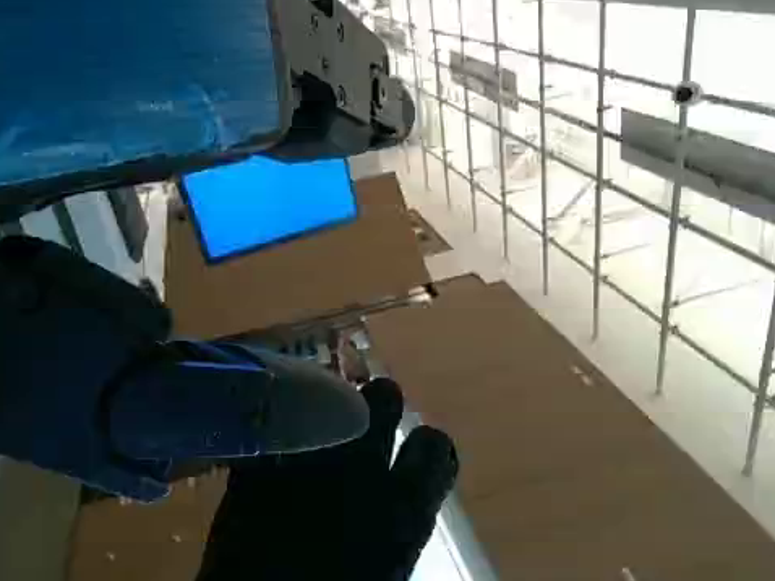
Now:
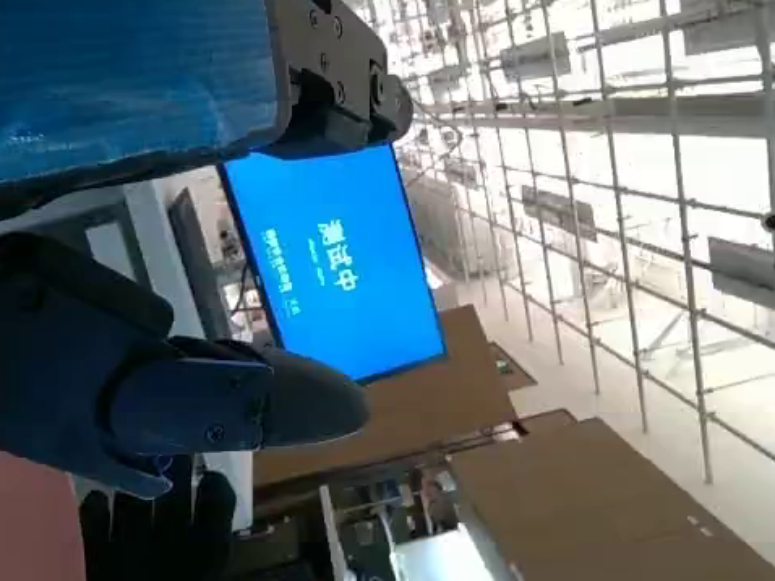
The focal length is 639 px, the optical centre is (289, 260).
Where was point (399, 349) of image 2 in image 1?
[311, 212]
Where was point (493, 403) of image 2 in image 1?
[409, 268]
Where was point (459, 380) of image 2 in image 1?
[377, 245]
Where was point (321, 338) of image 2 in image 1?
[231, 200]
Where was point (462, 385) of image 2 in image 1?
[380, 250]
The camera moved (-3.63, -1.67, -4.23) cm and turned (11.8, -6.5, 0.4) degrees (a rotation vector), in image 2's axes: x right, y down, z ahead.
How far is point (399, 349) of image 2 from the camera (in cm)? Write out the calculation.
Same point in image 1: (311, 212)
Lens distortion: small
Without the rotation = (311, 212) rotated by (-11.8, 6.5, -0.4) degrees = (385, 344)
Shift in x = 385 - 399 = -14 px
Pixels from centre = 385 - 289 = 96 px
Depth = (focal length · move right - pixels from centre · move ahead) / shift = (639 · (-3.63) - 96 · (-4.23)) / (-14) = (-2319.57 - (-406.08)) / (-14) = -1913.49 / (-14) = 136.7 cm
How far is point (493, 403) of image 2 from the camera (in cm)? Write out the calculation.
Same point in image 1: (409, 268)
Lens distortion: small
Without the rotation = (409, 268) rotated by (-11.8, 6.5, -0.4) degrees = (491, 403)
Shift in x = 491 - 493 = -2 px, too small to triangulate
Estimated depth ≈ 364.0 cm
